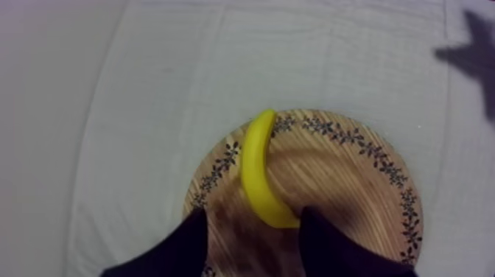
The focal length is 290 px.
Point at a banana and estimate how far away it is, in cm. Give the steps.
Pixel: (258, 173)
Edges: (252, 120), (276, 227)
Size in pixels = √((276 - 252)² + (227 - 120)²) = 110 px
Actual size ≈ 13.9 cm
Depth = focal length × actual size / size in pixels = 290 × 13.9 / 110 = 36.6 cm
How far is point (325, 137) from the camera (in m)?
0.35
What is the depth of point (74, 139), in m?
0.45
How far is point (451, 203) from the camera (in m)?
0.30
